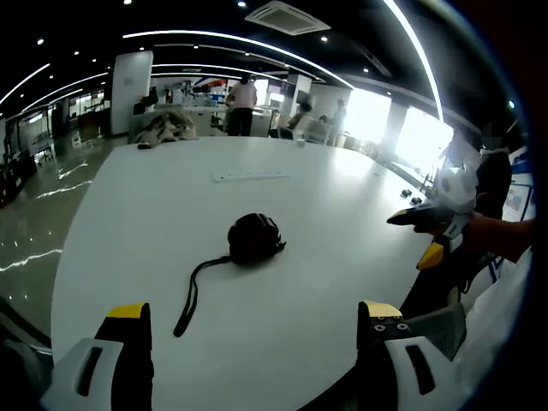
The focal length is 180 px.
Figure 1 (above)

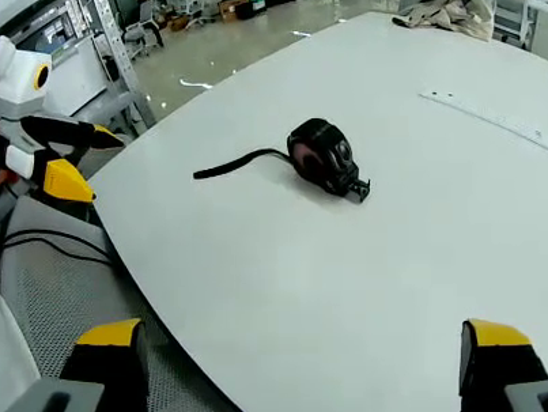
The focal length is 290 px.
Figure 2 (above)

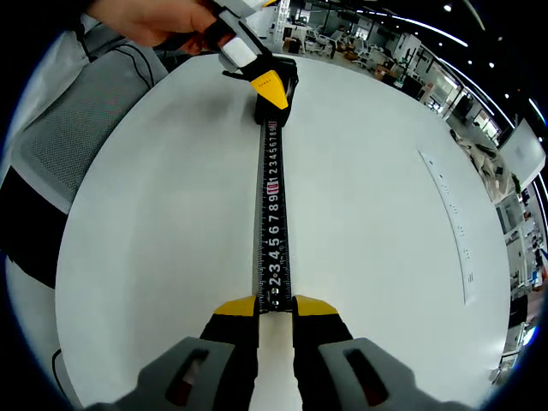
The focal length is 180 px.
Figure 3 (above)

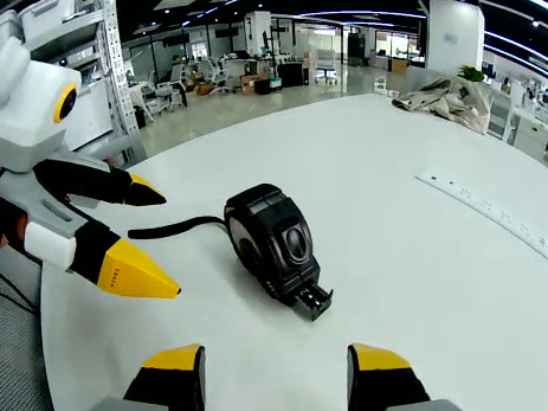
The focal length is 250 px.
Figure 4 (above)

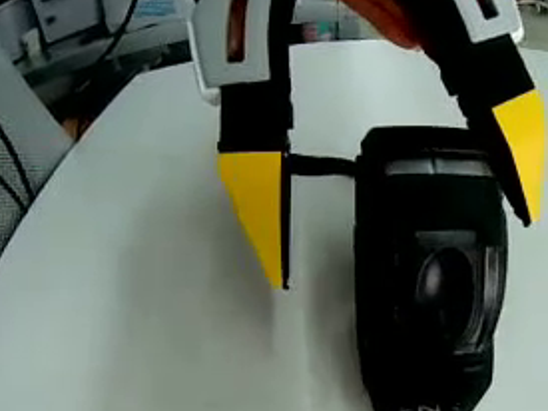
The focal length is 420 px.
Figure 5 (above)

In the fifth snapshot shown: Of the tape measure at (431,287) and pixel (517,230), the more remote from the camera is pixel (517,230).
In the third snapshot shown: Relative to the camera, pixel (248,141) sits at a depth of 20 centimetres.
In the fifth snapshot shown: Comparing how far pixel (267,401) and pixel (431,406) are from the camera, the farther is pixel (267,401).
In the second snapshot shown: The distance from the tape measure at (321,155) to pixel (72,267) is 36 centimetres.
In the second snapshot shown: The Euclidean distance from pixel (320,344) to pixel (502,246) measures 24 centimetres.
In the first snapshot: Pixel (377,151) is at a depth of 391 centimetres.
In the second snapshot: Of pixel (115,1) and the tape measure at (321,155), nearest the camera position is the tape measure at (321,155).
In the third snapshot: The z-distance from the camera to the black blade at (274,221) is 14 centimetres.
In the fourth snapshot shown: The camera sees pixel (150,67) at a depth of 474 centimetres.
